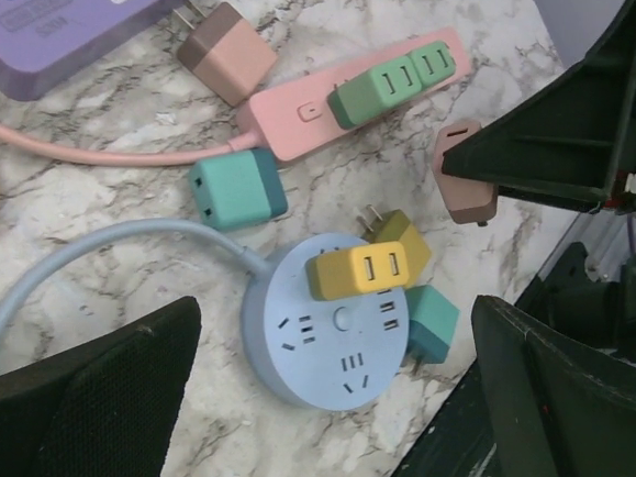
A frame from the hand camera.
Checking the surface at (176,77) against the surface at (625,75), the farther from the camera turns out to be the surface at (176,77).
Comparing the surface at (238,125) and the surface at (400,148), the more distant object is the surface at (400,148).
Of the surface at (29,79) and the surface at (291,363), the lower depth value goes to the surface at (29,79).
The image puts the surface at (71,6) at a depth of 237 mm.
